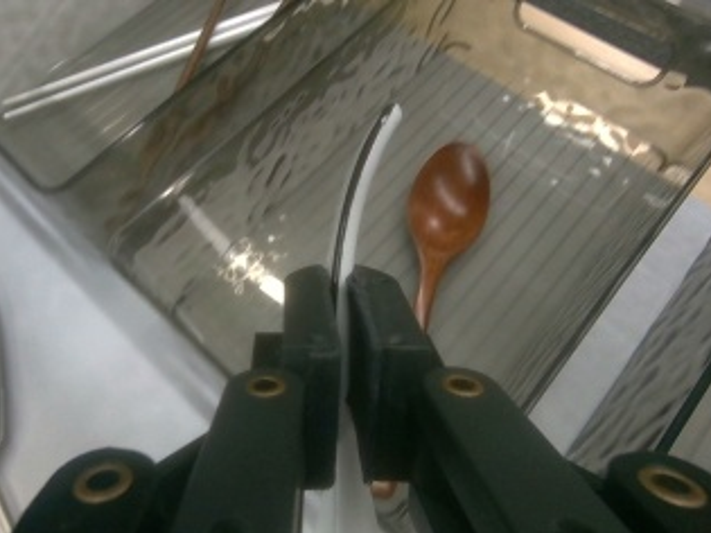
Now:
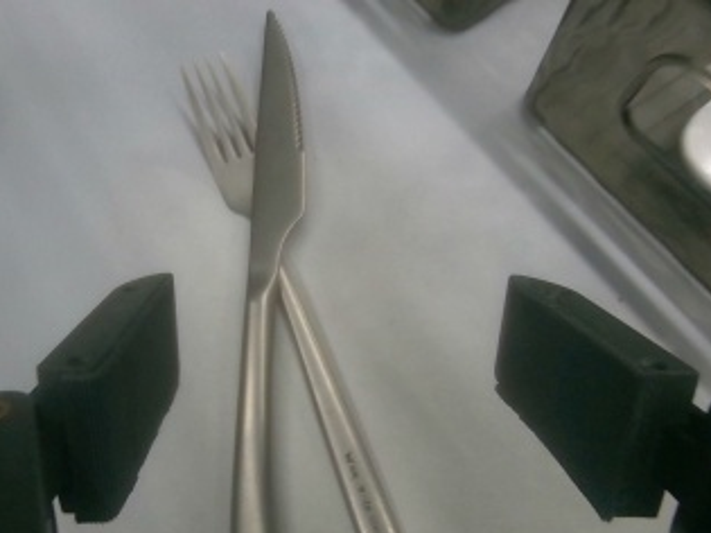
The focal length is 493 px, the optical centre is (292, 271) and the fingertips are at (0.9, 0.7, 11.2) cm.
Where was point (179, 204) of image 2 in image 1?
out of view
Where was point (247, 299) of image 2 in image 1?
out of view
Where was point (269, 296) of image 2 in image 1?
out of view
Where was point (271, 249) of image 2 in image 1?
out of view
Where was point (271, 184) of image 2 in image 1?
out of view
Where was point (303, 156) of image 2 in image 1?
[3, 392]
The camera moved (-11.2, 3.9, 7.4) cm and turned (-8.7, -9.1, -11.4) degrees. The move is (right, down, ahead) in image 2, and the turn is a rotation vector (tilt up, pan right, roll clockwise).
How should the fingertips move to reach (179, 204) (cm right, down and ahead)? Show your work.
Match in image 1: out of view, so can't triangulate
Depth ≈ 20.0 cm
Right of the camera = (x − centre x) × depth ÷ focal length = (179 − 292) × 20.0 ÷ 493 = -4.6 cm
Down from the camera = (y − centre y) × depth ÷ focal length = (204 − 271) × 20.0 ÷ 493 = -2.7 cm
Offset = (right, down, depth) − fingertips = (-4.6, -2.7, 20.0) − (0.9, 0.7, 11.2) = (-5.5, -3.4, 8.8) cm
Between the fingers? no
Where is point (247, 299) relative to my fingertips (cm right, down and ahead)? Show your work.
Match in image 1: out of view, so can't triangulate
Depth ≈ 17.8 cm
Right of the camera = (x − centre x) × depth ÷ focal length = (247 − 292) × 17.8 ÷ 493 = -1.6 cm
Down from the camera = (y − centre y) × depth ÷ focal length = (299 − 271) × 17.8 ÷ 493 = 1.0 cm
Offset = (right, down, depth) − fingertips = (-1.6, 1.0, 17.8) − (0.9, 0.7, 11.2) = (-2.5, 0.3, 6.6) cm
Between the fingers? no
